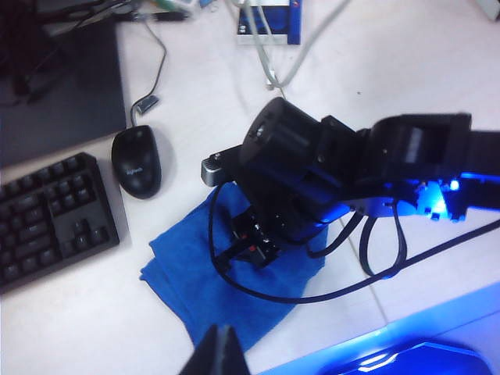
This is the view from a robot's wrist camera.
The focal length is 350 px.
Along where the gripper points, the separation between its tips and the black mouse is 38 cm.
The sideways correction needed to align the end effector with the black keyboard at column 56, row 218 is 25 cm to the left.
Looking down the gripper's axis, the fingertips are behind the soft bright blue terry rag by 25 cm.
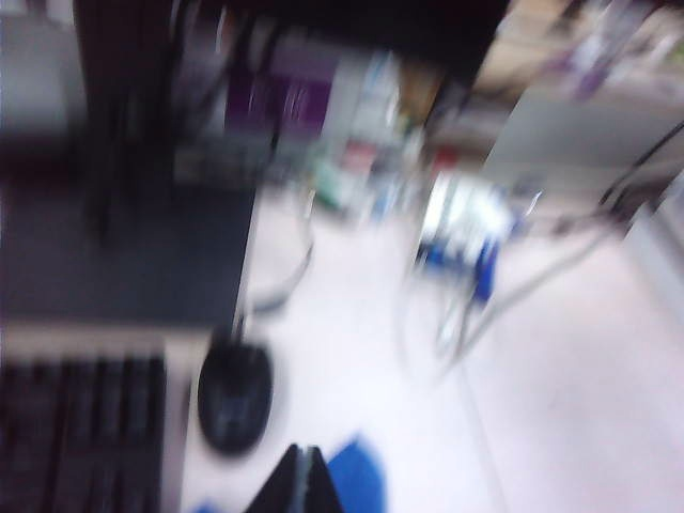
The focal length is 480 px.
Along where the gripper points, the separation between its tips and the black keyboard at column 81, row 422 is 19 cm.
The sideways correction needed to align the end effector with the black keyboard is 19 cm to the left.
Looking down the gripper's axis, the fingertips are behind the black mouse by 24 cm.
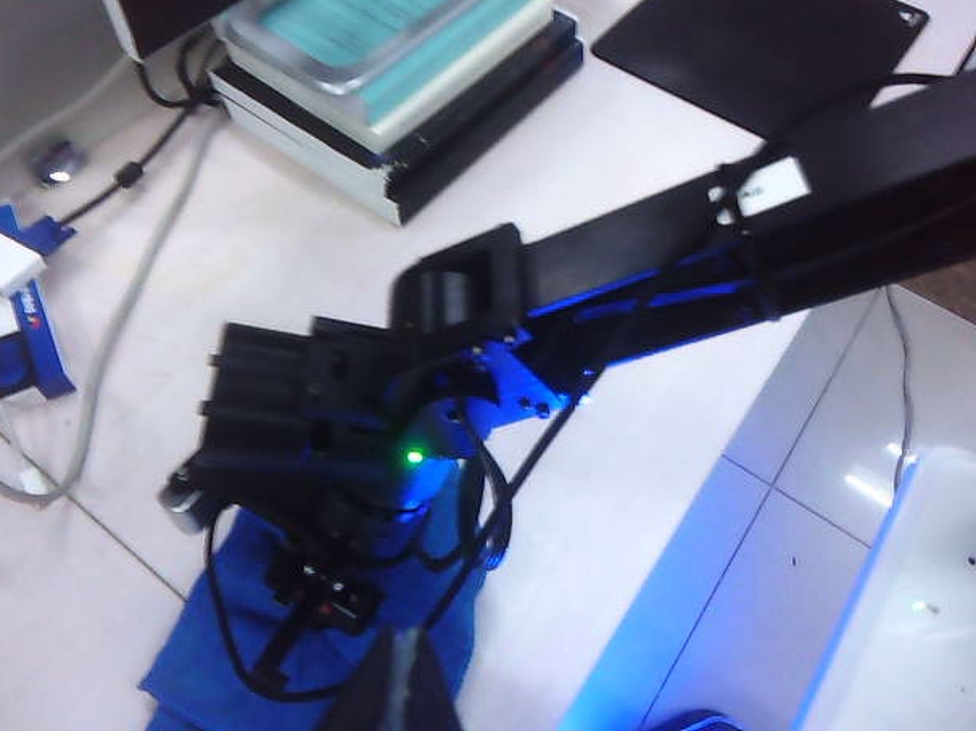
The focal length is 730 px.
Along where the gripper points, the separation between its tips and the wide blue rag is 21 cm.
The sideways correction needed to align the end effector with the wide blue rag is 15 cm to the left.
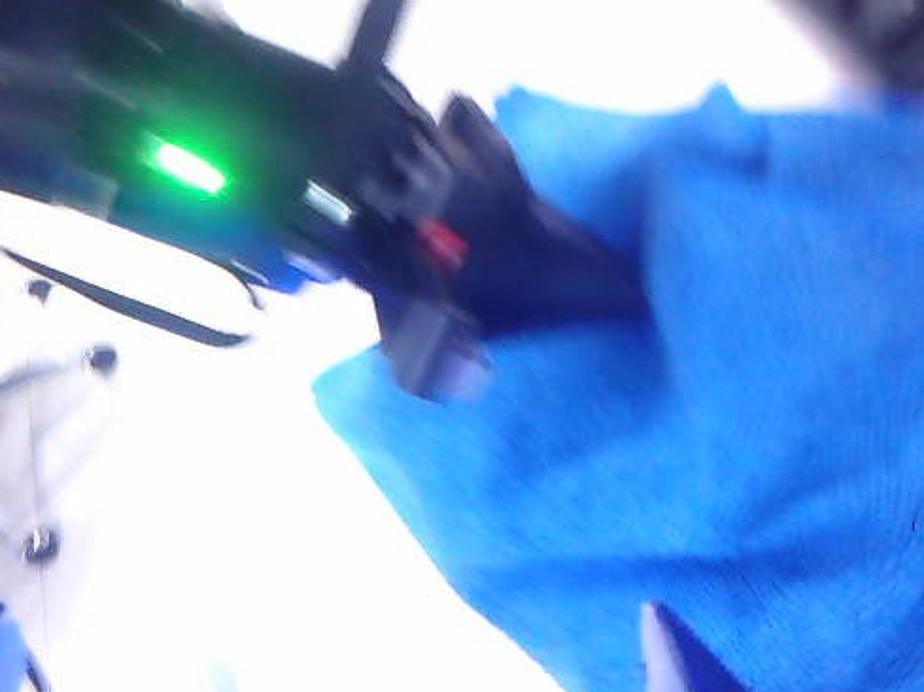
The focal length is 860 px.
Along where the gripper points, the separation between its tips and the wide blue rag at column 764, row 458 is 8 cm.
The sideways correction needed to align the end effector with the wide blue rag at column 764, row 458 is 9 cm to the right.
